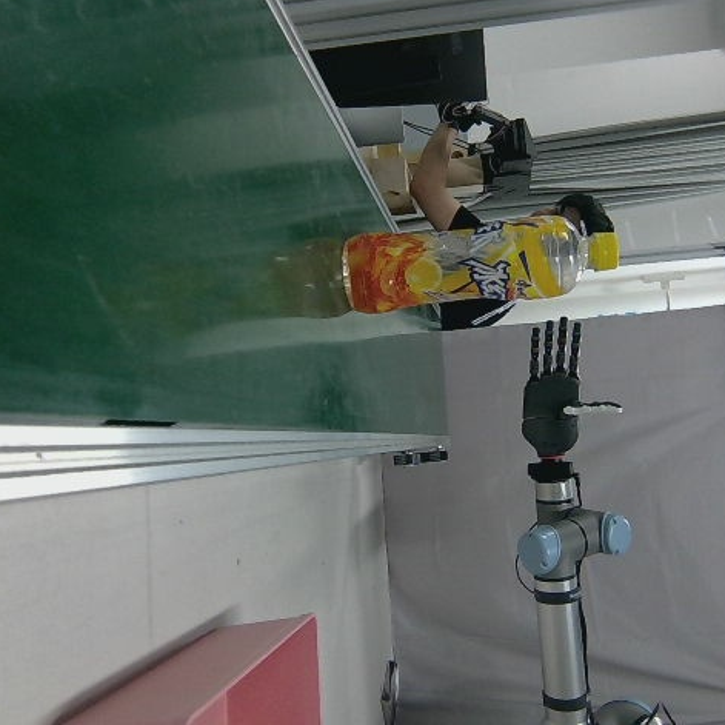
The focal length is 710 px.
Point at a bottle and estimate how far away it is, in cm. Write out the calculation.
Pixel: (436, 270)
Edges: (478, 228), (484, 297)
Size in pixels = sqrt((484 - 478)**2 + (297 - 228)**2) = 69 px
Real size ~ 5.7 cm
Distance = focal length * real size / size in pixels = 710 * 5.7 / 69 = 58.7 cm
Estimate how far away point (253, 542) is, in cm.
88.0
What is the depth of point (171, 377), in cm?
25.0
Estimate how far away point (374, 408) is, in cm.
66.8
